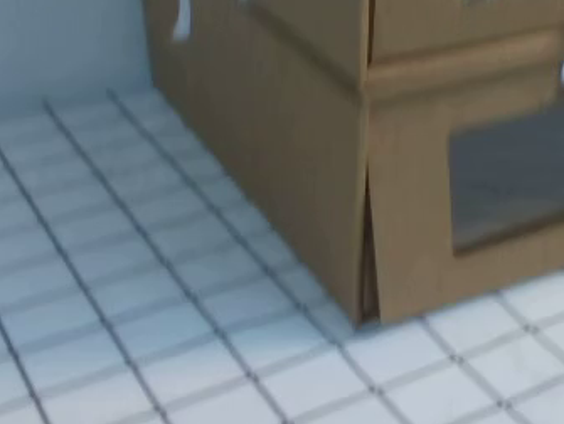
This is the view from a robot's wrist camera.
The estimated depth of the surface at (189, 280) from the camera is 55.7 cm.
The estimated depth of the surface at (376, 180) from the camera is 46.9 cm.
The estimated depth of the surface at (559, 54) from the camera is 48.0 cm.
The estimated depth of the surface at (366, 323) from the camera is 52.0 cm.
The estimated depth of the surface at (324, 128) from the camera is 48.9 cm.
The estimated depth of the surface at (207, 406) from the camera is 47.6 cm.
